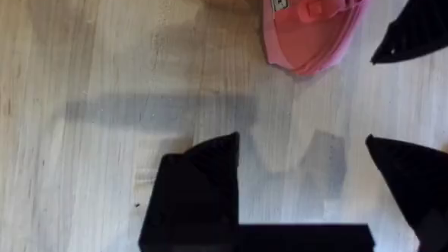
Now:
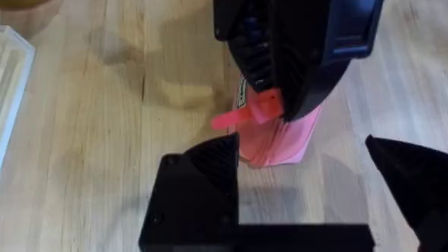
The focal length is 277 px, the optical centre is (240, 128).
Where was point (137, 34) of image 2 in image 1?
out of view
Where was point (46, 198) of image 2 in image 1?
out of view
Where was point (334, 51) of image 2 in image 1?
moved
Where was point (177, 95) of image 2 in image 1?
out of view
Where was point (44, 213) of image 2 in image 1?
out of view
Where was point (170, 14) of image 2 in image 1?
out of view
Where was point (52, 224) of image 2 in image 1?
out of view
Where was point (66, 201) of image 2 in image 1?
out of view
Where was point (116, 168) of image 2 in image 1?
[64, 20]
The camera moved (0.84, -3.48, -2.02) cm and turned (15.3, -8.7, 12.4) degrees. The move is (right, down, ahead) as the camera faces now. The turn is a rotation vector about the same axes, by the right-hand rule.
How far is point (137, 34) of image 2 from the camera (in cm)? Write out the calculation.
Same point in image 1: out of view, so can't triangulate
Depth by eye ~ 33.6 cm
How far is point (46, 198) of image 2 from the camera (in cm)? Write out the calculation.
Same point in image 1: out of view, so can't triangulate
Depth by eye ~ 27.2 cm
